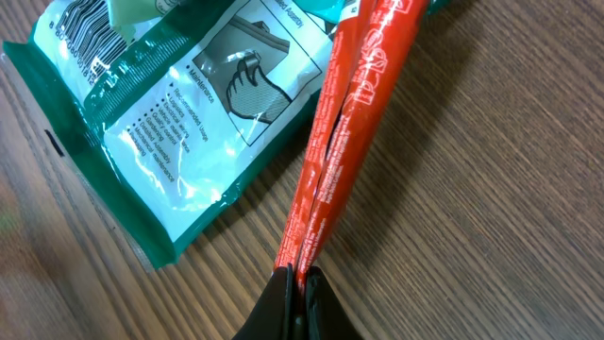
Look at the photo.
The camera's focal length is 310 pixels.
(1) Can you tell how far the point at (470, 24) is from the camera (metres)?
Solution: approx. 0.109 m
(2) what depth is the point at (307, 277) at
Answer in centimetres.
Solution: approx. 8.5 cm
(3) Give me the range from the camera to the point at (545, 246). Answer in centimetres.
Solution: approx. 10.4 cm
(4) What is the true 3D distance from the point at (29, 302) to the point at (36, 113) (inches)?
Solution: approx. 4.4 in
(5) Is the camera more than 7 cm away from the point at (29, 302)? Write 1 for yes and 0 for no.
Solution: 1
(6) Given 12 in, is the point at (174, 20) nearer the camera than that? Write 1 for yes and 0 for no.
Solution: 1
